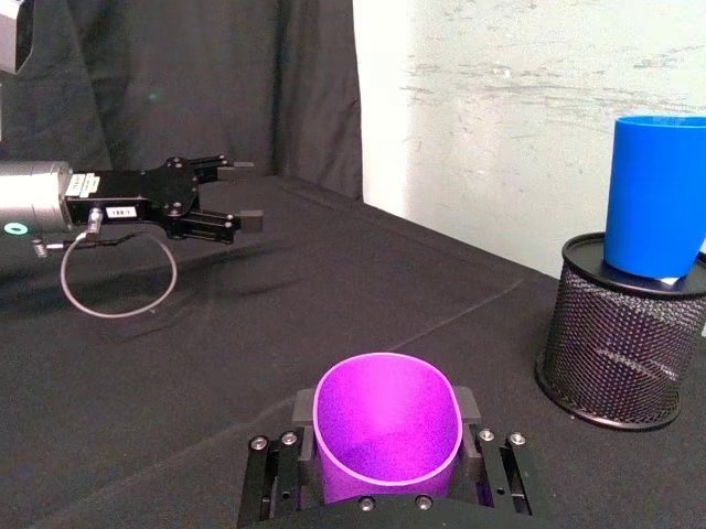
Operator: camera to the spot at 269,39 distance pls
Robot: 79.1 cm.
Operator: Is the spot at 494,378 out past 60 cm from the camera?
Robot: No.
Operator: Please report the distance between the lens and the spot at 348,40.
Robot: 85.7 cm.
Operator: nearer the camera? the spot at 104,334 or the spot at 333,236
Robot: The spot at 104,334.
